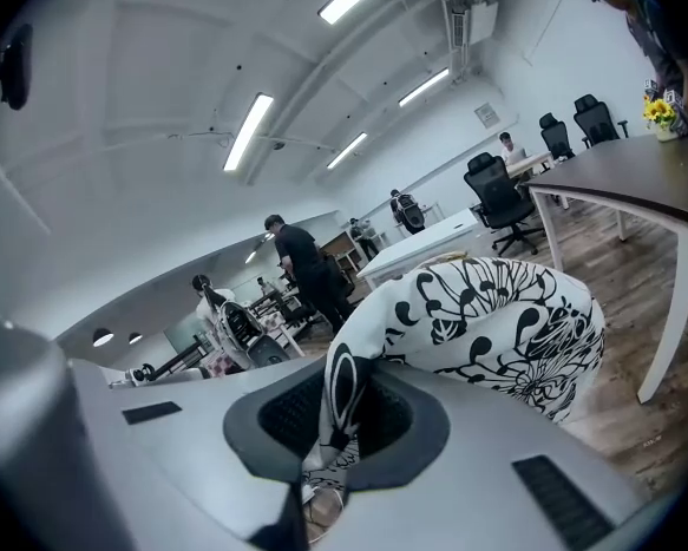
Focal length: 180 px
Input: Which is farther away in this picture, the surface at <430, 197> or the surface at <255, 183>? Reply in plain English.
Output: The surface at <430, 197> sits farther back.
Input: Checking: how far is the surface at <175, 268> from my camera right now, in feet? Reply in plain English.
Output: It's roughly 7.5 feet from the lens.
Input: depth of the surface at <257, 222>
(Unit: feet) Reply in plain English.
Output: Somewhere near 12.1 feet.
Input: How much is the distance from the surface at <255, 183> to the surface at <175, 268>, in feet? Reply in plain English.
Output: I'd say 8.8 feet.
Input: Which is closer: the surface at <289, 234>, the surface at <349, 244>? Reply in plain English.
Output: The surface at <289, 234> is in front.
Input: Can you tell how far the surface at <338, 211> is from the camera, in feet? Reply in plain English.
Output: Estimated at 20.4 feet.
